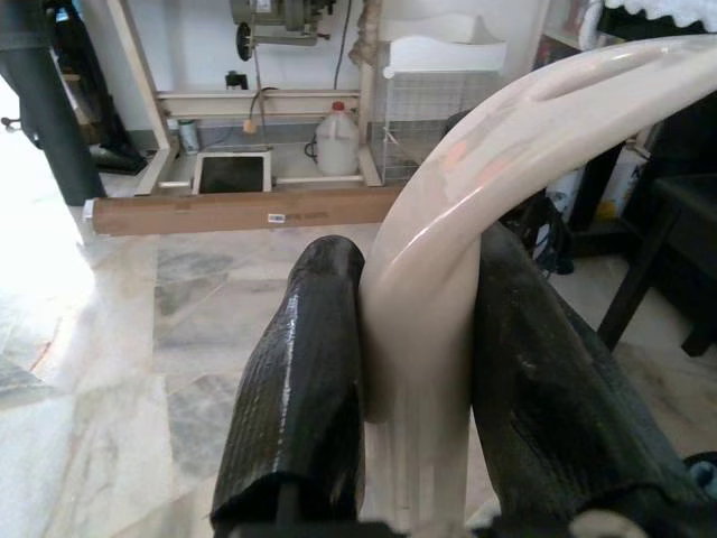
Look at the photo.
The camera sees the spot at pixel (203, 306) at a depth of 109.0 centimeters.
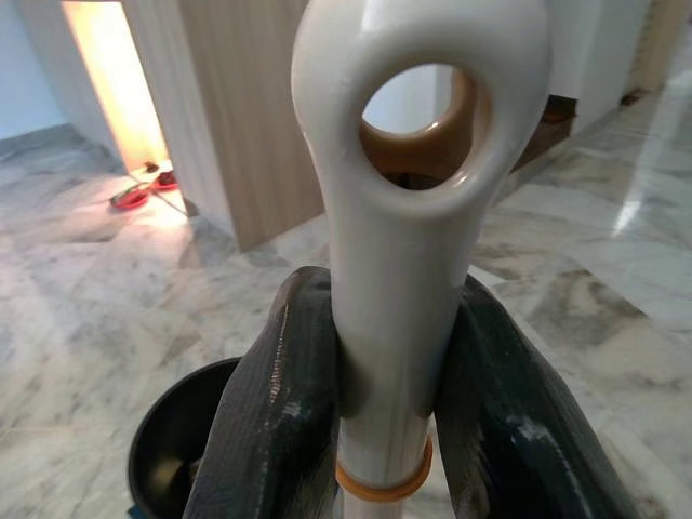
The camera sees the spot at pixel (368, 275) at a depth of 6.4 centimeters.
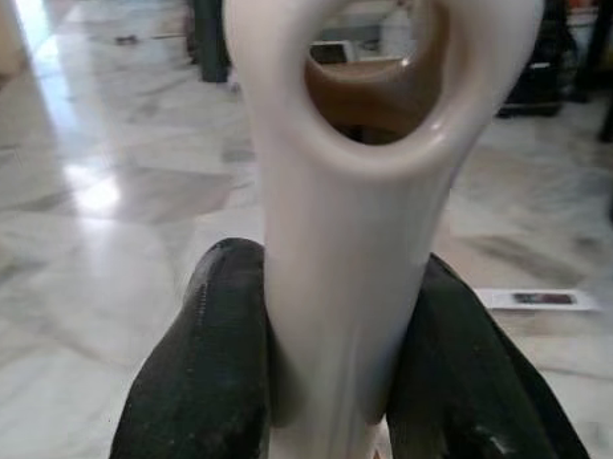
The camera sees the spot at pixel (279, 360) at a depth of 7.4 centimeters.
